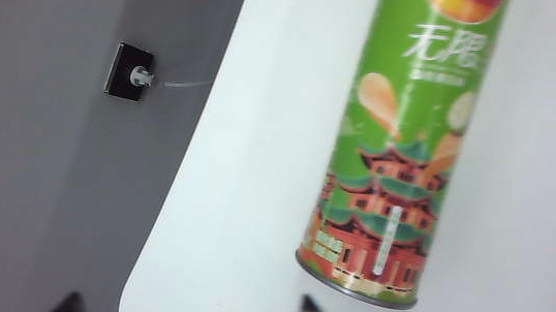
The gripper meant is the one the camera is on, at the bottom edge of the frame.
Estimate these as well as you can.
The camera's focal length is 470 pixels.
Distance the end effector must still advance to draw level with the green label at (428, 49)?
6.3 inches
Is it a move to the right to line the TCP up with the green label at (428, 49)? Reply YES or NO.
YES
